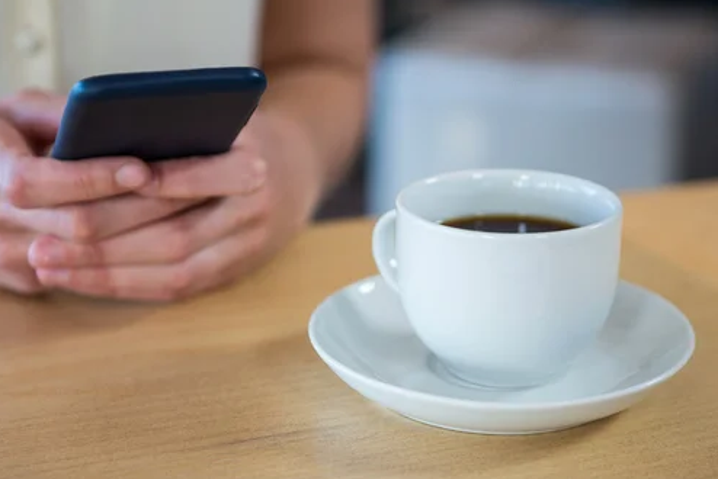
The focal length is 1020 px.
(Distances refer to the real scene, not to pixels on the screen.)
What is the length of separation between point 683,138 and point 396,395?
1.81 metres

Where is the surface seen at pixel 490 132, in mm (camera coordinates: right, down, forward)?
(276, -224, 2147)

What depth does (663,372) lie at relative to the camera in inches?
19.1

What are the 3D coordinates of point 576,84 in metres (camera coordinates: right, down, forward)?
(0.45, -0.32, 2.10)

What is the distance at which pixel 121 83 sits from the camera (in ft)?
1.71

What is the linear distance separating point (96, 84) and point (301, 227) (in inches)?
11.5

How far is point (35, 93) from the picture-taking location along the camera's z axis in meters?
0.72

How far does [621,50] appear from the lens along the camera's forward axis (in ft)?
7.78

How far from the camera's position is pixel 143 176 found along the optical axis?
1.97 feet

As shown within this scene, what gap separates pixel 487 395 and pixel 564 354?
0.14 feet

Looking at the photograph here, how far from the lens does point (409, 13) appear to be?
3220 mm

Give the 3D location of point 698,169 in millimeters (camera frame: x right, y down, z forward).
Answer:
(763, -158, 2298)

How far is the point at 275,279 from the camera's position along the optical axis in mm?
700

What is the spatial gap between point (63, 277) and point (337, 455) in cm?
26

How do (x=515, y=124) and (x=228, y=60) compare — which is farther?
(x=515, y=124)

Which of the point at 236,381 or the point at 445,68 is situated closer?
the point at 236,381

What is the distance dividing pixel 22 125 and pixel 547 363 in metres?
0.40

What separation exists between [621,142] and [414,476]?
171 centimetres

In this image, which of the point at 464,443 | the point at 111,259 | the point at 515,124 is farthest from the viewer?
the point at 515,124

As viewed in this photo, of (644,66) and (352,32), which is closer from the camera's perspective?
(352,32)

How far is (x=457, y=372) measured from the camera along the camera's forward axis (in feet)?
1.72

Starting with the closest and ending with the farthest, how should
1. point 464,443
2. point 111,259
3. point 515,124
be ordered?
1. point 464,443
2. point 111,259
3. point 515,124

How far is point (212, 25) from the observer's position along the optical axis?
3.29ft
